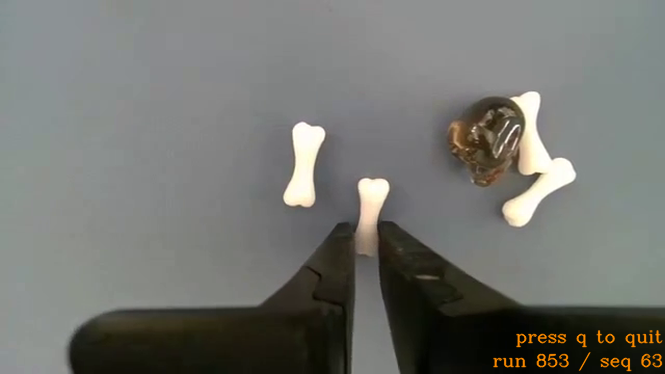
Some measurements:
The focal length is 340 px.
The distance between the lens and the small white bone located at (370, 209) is 10cm.
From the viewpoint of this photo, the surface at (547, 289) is 12cm away.
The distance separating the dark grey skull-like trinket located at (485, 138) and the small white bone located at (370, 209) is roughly 4cm.
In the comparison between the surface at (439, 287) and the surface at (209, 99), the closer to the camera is the surface at (439, 287).
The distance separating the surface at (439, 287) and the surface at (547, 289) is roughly 7cm.
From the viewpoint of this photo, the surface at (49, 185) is 10cm away.
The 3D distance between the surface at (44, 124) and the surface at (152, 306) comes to 7cm.
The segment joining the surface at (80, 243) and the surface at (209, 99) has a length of 6cm.
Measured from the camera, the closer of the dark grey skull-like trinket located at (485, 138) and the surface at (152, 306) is the dark grey skull-like trinket located at (485, 138).
